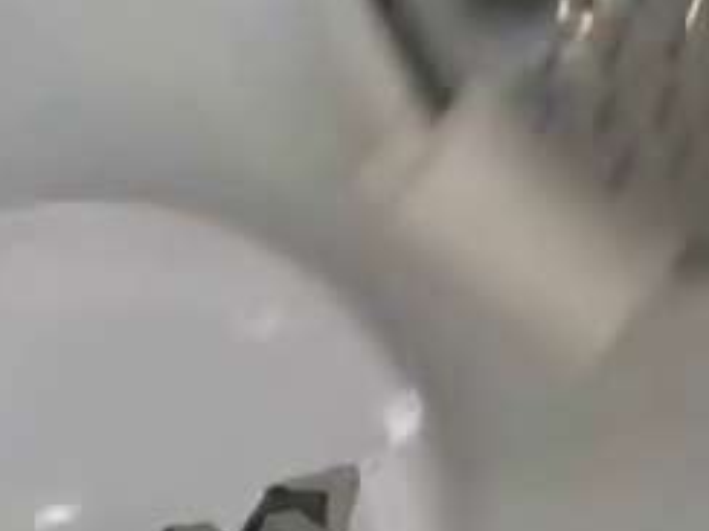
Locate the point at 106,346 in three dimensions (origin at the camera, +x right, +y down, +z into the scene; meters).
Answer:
(-0.109, 0.037, 0.452)

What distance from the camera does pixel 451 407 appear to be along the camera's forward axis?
49.0 cm

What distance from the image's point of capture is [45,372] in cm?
44.9

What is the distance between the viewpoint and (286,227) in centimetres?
46.8

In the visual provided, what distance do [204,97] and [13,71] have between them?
8.0cm

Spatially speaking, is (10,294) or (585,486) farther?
(585,486)

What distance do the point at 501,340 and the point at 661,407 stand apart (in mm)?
103

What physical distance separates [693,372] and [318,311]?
21.4 cm

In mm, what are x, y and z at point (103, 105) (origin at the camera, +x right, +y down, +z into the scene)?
(-110, -71, 450)

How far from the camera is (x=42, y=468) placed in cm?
45.3

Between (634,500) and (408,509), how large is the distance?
132mm

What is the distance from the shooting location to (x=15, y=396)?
0.448m

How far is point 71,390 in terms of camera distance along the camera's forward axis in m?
0.452

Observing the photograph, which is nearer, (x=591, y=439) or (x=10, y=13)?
(x=10, y=13)

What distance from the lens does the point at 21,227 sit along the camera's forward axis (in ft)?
1.443

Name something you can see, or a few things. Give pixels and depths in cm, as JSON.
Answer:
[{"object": "plate", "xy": [36, 442], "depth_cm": 45.1}]

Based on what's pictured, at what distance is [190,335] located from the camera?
0.458 metres
